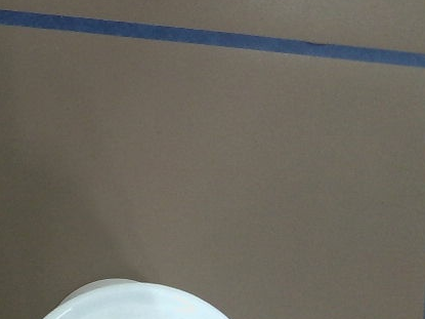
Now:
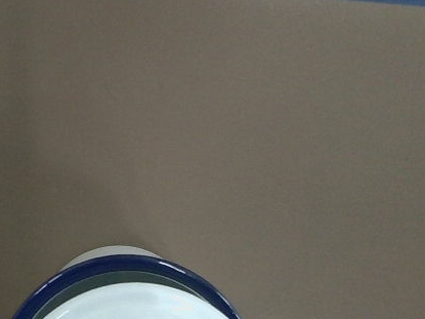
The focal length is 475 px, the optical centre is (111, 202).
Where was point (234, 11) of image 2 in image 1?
[226, 66]
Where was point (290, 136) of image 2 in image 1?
[276, 181]
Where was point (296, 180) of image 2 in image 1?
[281, 220]
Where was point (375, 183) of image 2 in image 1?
[353, 224]
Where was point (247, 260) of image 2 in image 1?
[235, 293]
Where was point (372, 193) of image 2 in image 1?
[351, 234]
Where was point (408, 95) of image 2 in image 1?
[384, 145]
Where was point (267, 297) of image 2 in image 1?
out of view
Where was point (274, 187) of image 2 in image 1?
[261, 226]
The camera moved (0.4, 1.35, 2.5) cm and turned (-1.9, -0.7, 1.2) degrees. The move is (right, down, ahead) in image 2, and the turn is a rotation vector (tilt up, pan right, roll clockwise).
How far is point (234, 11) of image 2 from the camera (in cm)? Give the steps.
In image 1: (226, 66)
Lens distortion: small
With the camera's turn undone = (226, 66) rotated by (1.9, 0.7, -1.2) degrees = (230, 46)
Parallax in y = 46 - 11 = 35 px
Pixels from centre = 46 - 202 = -156 px
Depth = (focal length * move down - pixels from centre * move ahead) / parallax = (475 * 1.35 - (-156) * 2.5) / 35 = (641.25 - (-390)) / 35 = 1031.25 / 35 = 29.5 cm
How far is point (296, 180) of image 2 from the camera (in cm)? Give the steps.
In image 1: (281, 220)
Lens distortion: small
With the camera's turn undone = (281, 220) rotated by (1.9, 0.7, -1.2) degrees = (288, 201)
Parallax in y = 201 - 180 = 21 px
Pixels from centre = 201 - 202 = -1 px
Depth = (focal length * move down - pixels from centre * move ahead) / parallax = (475 * 1.35 - (-1) * 2.5) / 21 = (641.25 - (-2.5)) / 21 = 643.75 / 21 = 30.7 cm
